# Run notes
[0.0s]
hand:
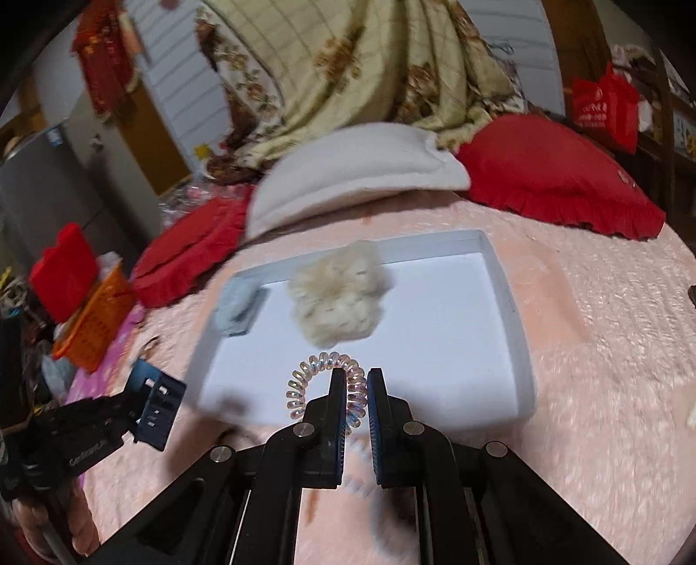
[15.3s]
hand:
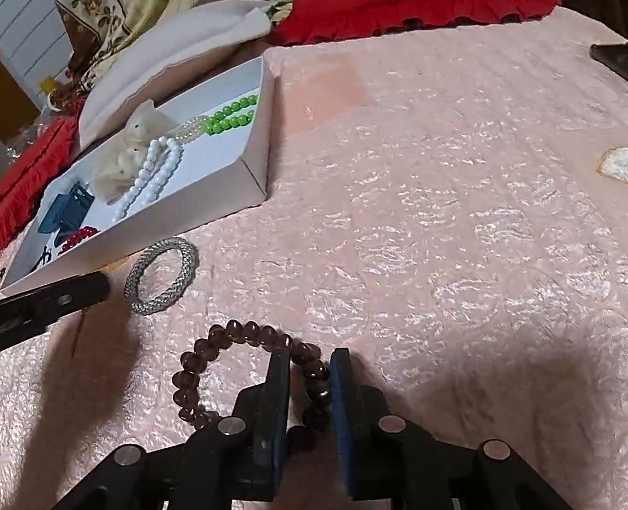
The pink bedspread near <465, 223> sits 14 centimetres from the camera.
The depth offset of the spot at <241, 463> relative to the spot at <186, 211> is -14 centimetres.
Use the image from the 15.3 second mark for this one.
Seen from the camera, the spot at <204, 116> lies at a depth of 31 centimetres.
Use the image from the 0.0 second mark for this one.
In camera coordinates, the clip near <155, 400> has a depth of 15 centimetres.
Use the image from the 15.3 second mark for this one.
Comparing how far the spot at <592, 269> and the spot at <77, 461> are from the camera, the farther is the spot at <77, 461>.
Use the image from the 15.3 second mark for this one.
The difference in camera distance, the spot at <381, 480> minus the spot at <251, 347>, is -8 centimetres.
